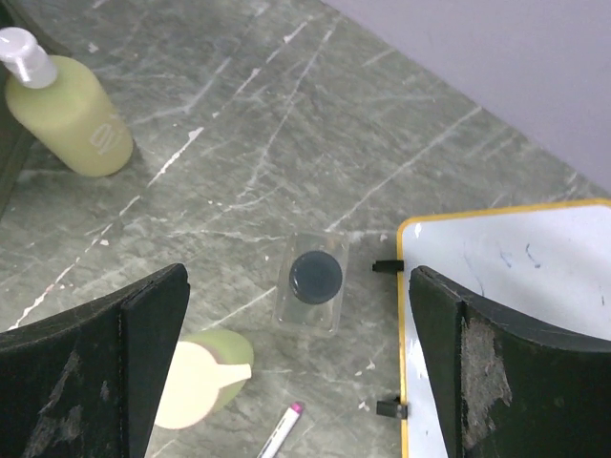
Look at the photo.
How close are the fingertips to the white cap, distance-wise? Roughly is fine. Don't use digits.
Twenty-nine centimetres.
